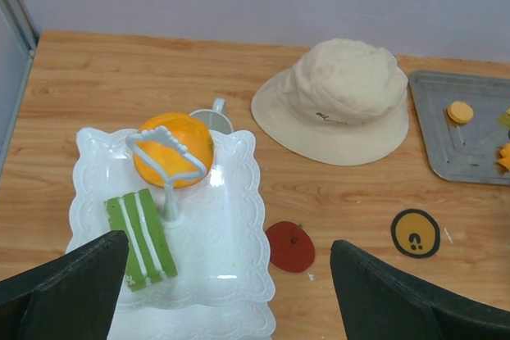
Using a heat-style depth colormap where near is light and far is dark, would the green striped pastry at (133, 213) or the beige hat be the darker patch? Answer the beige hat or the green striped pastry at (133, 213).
the beige hat
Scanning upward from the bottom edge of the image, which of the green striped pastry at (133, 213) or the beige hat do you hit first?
the green striped pastry
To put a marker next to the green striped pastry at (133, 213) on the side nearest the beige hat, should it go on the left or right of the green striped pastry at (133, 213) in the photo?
right
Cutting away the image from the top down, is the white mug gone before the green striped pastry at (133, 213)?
yes
